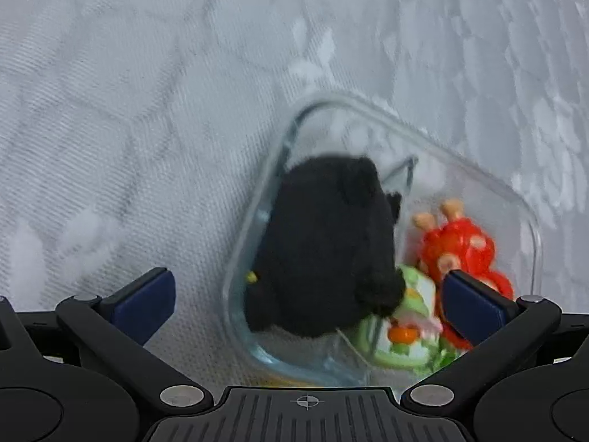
Q: how wide the plush toy near 323,267 is?
[A] 262 millimetres [B] 100 millimetres [C] 62 millimetres [D] 162 millimetres
A: C
Q: Looking at this photo, what's the depth of the plush toy near 323,267?
[A] 174 millimetres [B] 110 millimetres
A: A
